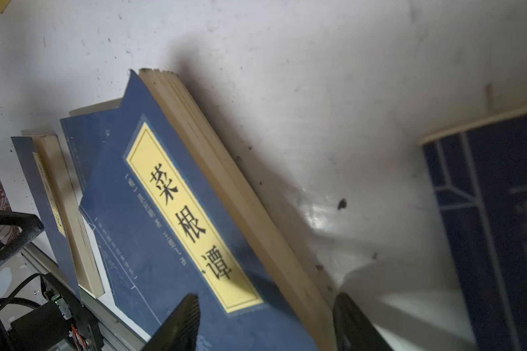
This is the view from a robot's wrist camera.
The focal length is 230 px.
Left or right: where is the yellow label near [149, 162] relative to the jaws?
Confirmed: left.
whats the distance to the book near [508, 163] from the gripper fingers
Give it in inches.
Close to 3.5 inches.
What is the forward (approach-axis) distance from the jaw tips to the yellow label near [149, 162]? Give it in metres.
I'd say 0.039 metres.
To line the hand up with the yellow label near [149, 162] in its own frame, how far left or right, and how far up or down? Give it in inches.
You'd move 2.2 inches left and 1.7 inches up.
